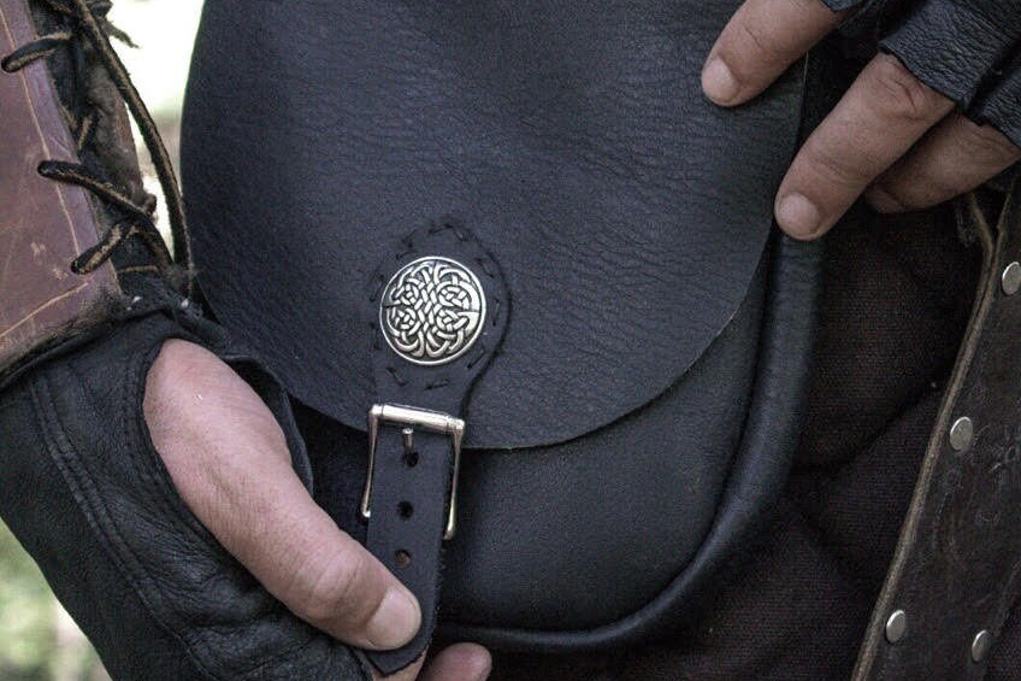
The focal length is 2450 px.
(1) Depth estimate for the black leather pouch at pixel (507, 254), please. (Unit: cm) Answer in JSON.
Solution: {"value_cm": 62.0}
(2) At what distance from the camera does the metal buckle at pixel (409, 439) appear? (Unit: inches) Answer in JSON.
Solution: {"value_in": 24.3}
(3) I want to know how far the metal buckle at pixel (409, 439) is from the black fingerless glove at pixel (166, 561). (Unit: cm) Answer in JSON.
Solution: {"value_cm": 7.3}
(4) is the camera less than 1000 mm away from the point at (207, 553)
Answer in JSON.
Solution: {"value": true}
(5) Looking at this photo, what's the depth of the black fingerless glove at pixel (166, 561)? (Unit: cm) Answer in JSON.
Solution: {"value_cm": 58.1}
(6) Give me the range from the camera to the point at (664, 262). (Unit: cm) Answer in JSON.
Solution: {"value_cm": 60.2}
